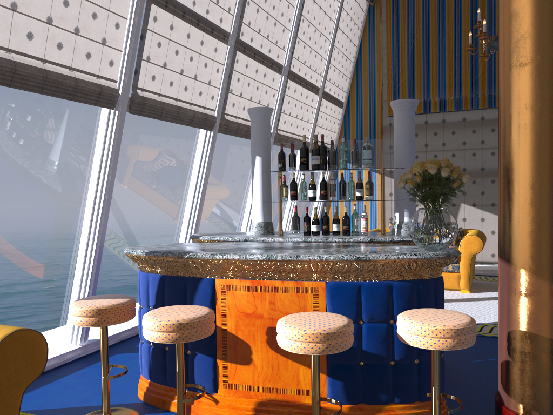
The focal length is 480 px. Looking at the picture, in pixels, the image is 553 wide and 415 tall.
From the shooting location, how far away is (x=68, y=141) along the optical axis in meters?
23.2

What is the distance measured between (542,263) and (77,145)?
24160 millimetres

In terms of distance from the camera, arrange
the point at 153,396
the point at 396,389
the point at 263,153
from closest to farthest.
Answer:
the point at 396,389 → the point at 153,396 → the point at 263,153

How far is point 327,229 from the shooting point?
4.04 m

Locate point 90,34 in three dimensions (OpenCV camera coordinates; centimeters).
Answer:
(-148, -134, 361)

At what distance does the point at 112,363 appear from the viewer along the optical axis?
4.10 metres

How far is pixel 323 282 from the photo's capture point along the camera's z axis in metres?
2.86

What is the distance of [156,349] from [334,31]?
635 cm

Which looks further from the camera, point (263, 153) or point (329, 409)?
point (263, 153)

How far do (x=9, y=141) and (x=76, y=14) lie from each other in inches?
831

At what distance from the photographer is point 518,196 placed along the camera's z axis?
266 cm

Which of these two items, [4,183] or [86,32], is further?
[4,183]

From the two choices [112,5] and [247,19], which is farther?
[247,19]

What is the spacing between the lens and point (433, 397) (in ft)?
8.12

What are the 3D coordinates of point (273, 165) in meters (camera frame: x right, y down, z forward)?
(-0.12, -0.42, 4.27)

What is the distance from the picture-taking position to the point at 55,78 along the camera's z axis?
338 centimetres

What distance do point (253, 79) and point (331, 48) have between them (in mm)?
2558

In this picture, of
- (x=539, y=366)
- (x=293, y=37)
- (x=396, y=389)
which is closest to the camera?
(x=539, y=366)

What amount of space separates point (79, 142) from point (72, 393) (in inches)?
878

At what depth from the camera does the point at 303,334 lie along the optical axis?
7.40ft

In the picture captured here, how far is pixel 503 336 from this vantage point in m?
2.80

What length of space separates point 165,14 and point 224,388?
127 inches

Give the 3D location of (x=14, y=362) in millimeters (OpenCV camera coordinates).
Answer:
(-1182, 649, 2078)
